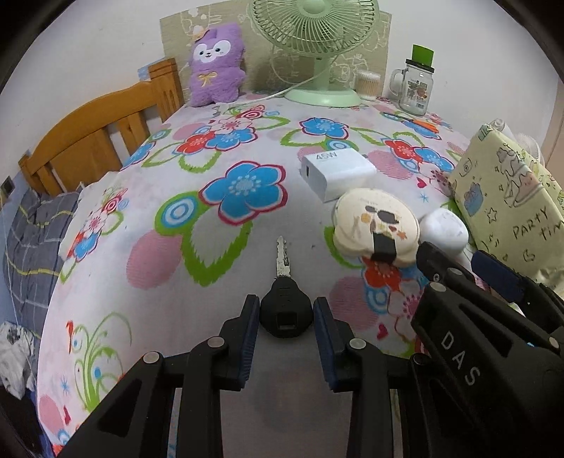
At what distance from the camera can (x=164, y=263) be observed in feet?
0.49

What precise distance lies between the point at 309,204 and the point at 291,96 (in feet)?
1.13

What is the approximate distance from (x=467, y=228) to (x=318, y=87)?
40.1 centimetres

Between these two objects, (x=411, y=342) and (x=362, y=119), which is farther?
(x=362, y=119)

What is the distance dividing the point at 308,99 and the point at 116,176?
0.37m

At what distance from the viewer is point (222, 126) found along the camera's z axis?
30.2cm

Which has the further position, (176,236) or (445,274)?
(176,236)

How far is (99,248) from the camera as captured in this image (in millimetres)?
159

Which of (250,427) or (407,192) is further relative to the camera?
(407,192)

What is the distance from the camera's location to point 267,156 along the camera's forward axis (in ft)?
0.77

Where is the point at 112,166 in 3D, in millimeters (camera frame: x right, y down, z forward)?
(-606, -281, 546)

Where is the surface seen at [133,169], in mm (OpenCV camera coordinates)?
(-217, -110, 243)

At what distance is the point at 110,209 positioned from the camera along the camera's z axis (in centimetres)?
19.3

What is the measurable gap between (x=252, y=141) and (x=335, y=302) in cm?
22.8

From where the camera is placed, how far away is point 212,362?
6.4 cm

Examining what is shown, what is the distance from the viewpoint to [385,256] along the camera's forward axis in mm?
142

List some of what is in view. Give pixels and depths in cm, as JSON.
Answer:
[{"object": "key", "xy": [284, 299], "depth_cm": 12.3}]

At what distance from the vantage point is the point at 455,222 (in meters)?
0.14
